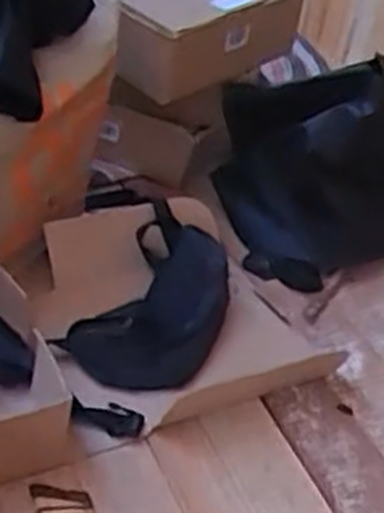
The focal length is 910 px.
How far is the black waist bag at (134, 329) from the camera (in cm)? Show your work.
Opposite edges: (211, 235), (100, 384)
True size ~ 21.8 cm
Size in the image = sqrt((211 - 100)**2 + (384 - 235)**2) = 186 px
Depth = focal length * true size / size in the image = 910 * 21.8 / 186 = 106.7 cm
